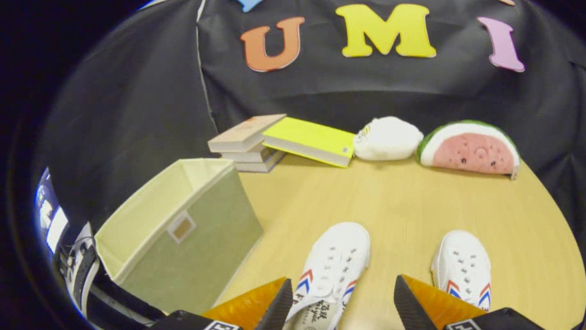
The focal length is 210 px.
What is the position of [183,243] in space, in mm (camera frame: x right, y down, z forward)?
(-148, 103, 219)

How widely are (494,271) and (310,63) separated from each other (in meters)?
0.97

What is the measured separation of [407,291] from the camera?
0.290ft

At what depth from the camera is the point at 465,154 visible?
0.37 metres

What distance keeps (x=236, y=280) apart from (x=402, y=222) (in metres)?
0.31

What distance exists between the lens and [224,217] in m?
0.29

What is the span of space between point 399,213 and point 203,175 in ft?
1.27

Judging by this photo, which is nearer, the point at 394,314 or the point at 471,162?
the point at 394,314

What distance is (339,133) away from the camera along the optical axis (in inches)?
25.45

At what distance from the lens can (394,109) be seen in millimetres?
718

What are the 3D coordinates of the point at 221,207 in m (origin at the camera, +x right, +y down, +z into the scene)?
(-0.106, 0.066, 0.283)

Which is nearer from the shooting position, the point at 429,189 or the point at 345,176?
the point at 429,189

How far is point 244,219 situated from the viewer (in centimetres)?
32.5

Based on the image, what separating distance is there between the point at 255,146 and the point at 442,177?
52.4 cm

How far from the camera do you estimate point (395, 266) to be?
23.5cm

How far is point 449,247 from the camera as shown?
19.1 centimetres

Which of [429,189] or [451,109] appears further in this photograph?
[451,109]
